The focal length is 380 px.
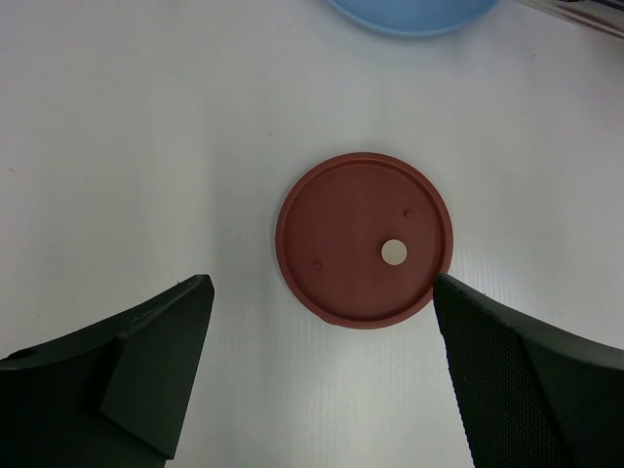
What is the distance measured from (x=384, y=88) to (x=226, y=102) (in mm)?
138

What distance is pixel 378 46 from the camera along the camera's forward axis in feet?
1.092

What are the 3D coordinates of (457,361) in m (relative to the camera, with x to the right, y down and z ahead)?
(0.046, 0.041, 0.123)

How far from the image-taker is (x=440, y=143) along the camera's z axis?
327 mm

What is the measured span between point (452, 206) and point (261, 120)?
0.588 ft

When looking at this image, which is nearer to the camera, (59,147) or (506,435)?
(506,435)

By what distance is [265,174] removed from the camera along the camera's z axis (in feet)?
1.063

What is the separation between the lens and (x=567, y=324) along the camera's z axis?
1.037 ft

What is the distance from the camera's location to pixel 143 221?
1.050 feet

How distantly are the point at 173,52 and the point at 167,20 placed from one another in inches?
1.17

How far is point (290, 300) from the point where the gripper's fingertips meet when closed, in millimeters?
172

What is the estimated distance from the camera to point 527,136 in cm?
32.8

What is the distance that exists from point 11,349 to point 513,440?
37.6 centimetres

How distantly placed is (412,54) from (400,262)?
0.184 metres

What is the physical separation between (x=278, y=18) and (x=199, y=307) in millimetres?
295

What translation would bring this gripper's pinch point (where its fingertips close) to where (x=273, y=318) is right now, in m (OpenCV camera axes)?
(-0.037, 0.050, 0.166)

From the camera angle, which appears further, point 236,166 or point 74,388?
point 236,166

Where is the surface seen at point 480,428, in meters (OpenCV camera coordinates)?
(0.045, 0.054, 0.105)

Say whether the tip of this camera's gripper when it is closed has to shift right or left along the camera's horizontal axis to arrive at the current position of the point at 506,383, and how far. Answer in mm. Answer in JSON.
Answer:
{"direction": "right", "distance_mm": 44}

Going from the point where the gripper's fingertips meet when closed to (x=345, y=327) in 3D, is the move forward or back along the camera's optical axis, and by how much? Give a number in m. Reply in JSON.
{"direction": "forward", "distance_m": 0.157}

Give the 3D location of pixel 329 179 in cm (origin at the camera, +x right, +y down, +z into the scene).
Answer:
(1.0, -4.6, 31.9)

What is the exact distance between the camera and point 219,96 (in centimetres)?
32.9

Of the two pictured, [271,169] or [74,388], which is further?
[271,169]

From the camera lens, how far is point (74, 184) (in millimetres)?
322

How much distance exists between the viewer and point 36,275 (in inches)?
12.44
